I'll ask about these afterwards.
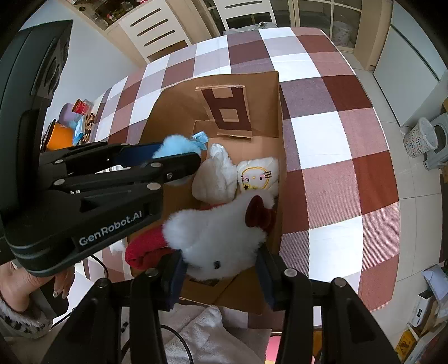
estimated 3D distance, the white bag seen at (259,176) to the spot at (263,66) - 269 millimeters.
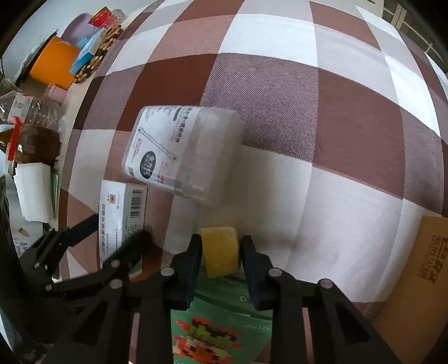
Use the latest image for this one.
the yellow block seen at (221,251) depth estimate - 104 millimeters.
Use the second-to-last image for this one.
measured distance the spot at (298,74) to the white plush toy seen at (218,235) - 373 millimeters.
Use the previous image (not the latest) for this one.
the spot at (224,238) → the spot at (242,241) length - 12 millimeters.
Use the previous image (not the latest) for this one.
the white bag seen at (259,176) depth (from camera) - 245 millimeters.
